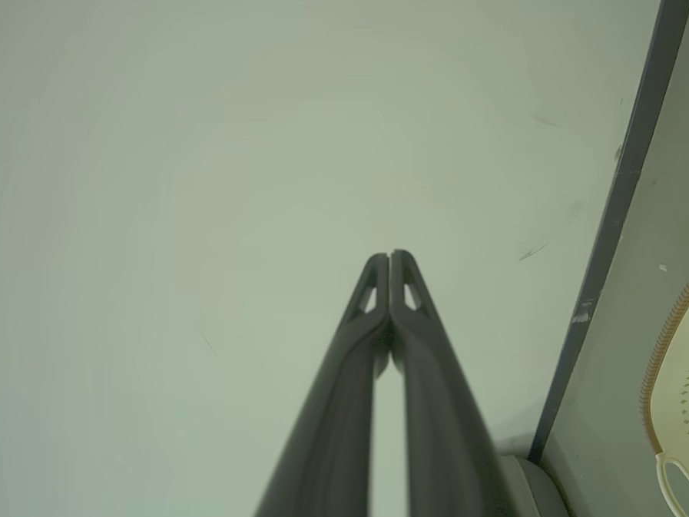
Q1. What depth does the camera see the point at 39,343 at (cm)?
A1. 64.2 centimetres, roughly.

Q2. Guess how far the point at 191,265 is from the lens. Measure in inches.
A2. Looks like 23.7 inches.

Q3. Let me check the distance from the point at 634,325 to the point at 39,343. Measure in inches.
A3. Roughly 37.8 inches.

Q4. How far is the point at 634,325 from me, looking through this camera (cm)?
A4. Roughly 57.7 centimetres.

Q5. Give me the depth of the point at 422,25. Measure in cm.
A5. Roughly 43.2 centimetres from the viewpoint.

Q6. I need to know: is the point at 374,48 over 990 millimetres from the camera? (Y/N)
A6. N

